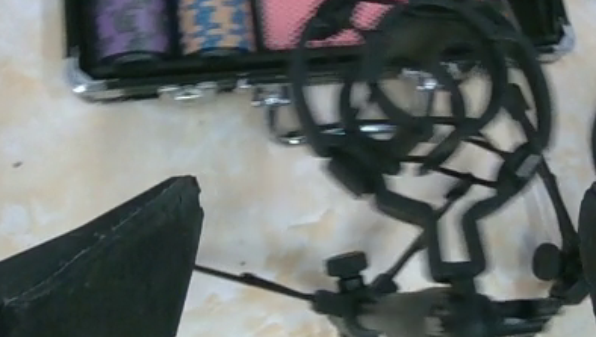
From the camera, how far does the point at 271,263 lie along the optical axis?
0.379 meters

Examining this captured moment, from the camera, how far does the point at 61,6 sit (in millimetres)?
352

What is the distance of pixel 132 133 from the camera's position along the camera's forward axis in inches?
14.99

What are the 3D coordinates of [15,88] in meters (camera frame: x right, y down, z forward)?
(-0.153, -0.045, 0.377)

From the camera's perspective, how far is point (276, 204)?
385 mm

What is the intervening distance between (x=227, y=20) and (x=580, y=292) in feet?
0.812

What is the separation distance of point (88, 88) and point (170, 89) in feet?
0.131

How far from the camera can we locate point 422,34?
0.724ft

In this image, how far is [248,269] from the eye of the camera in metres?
0.376

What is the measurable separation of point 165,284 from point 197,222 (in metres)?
0.026

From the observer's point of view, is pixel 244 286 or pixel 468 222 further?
pixel 244 286

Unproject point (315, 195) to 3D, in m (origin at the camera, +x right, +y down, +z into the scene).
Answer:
(0.011, 0.015, 0.389)

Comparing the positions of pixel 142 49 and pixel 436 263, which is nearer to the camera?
pixel 436 263

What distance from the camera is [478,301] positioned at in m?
0.192

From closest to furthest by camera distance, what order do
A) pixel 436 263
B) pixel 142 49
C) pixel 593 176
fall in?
pixel 436 263
pixel 142 49
pixel 593 176

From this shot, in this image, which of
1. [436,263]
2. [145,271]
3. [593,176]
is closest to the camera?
[145,271]

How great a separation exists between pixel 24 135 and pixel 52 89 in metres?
0.029

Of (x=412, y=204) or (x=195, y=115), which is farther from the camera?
(x=195, y=115)

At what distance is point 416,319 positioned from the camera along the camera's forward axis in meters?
0.218

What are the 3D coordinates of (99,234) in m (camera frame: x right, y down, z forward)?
(-0.032, 0.011, 0.114)

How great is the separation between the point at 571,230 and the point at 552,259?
0.029m

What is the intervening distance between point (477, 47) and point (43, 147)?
0.252 m

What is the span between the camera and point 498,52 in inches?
8.60
